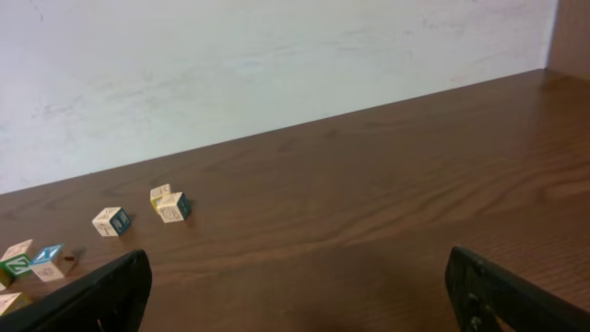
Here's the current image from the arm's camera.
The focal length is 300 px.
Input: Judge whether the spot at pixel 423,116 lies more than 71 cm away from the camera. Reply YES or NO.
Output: NO
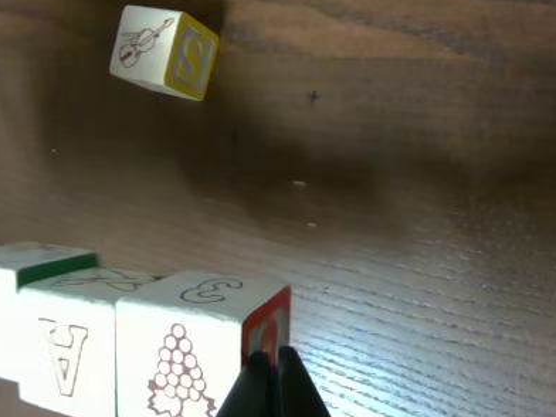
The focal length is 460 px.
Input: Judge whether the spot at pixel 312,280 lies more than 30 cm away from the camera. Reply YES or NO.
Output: NO
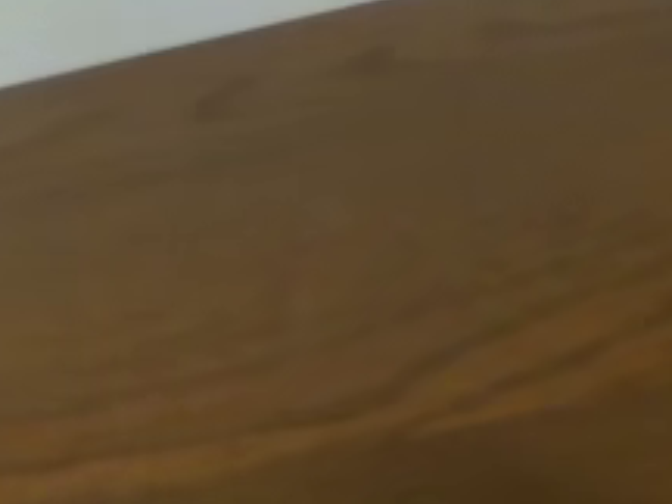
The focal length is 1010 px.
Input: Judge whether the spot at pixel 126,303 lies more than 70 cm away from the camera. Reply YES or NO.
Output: NO
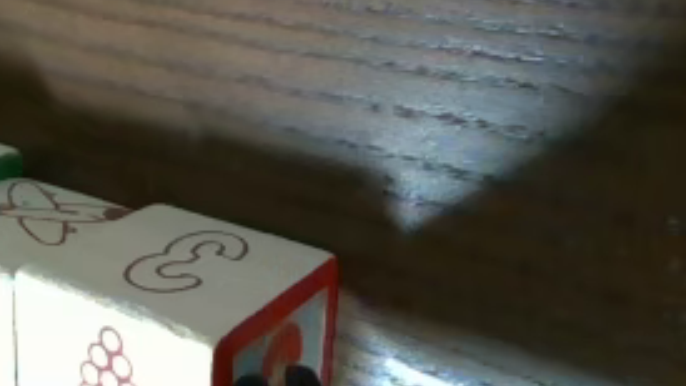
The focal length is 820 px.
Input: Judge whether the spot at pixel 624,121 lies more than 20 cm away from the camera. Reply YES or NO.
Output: NO
